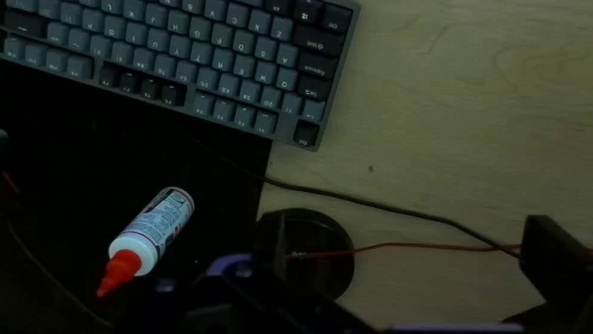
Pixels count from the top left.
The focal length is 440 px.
Question: depth of the keyboard at (181, 39)
Give it in centimetres.
Answer: 38.0 centimetres

Question: What distance is the point at (509, 98) from the camera at (centimetres)?
Answer: 38.0 centimetres

Question: Between the point at (468, 150) and the keyboard at (181, 39), how far is it (centimetres)?
Answer: 27.4 centimetres

Question: The point at (247, 36) from the point at (389, 46), distance (centimetres)?
Answer: 12.2 centimetres

Question: In this picture, how far from the camera is the point at (265, 89) (centimetres)?
Answer: 38.2 centimetres

Question: Taking depth into account, what's the distance between the point at (292, 42) and the point at (584, 176) (centimetres)?
Answer: 29.6 centimetres

Question: Need depth of the point at (468, 150) from the camera. Give it in centimetres.
Answer: 40.4 centimetres

Question: Where along the depth axis is the point at (389, 46), counting from the camera (centimetres)?
Answer: 38.3 centimetres

